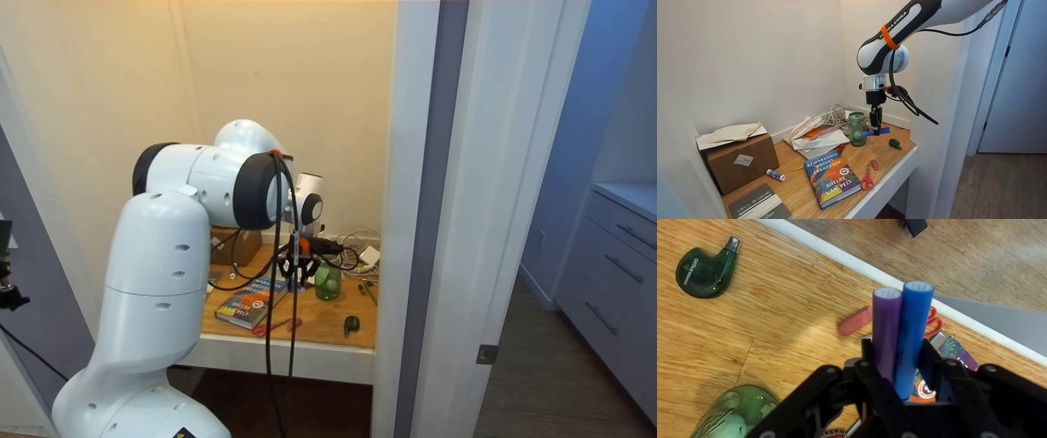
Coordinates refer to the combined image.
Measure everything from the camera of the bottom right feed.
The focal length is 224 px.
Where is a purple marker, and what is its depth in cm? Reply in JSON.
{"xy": [885, 322], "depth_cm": 13.7}
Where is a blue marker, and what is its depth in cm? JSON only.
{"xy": [916, 316], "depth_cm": 13.5}
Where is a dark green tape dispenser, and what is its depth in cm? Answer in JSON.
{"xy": [703, 276], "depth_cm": 25.3}
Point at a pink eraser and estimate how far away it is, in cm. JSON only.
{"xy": [855, 321], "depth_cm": 31.0}
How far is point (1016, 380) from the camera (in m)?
0.110
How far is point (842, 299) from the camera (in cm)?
31.1
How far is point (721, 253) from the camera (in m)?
0.263
